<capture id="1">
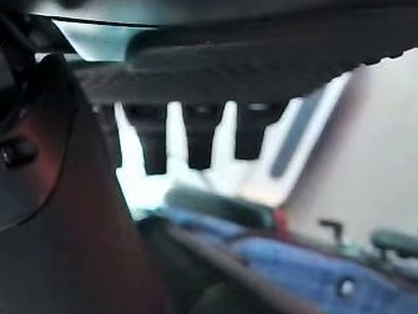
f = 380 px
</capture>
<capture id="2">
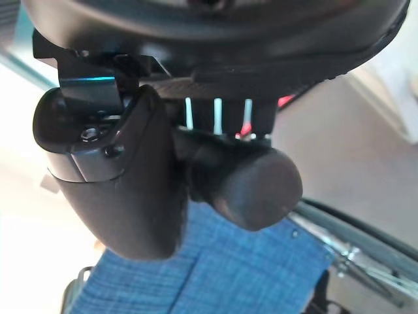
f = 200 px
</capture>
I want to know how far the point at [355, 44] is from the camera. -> 4.8 centimeters or so.
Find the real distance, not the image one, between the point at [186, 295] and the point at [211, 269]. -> That's roughly 3.5 centimeters.
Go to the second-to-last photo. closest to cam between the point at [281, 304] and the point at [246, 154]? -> The closer one is the point at [281, 304].
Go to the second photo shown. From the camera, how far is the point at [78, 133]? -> The camera is 5.2 centimeters from the point at [78, 133].
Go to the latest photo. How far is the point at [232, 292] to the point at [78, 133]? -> Roughly 24.4 centimeters in a straight line.
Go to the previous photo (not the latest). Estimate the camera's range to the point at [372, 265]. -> Its depth is about 30.8 centimeters.
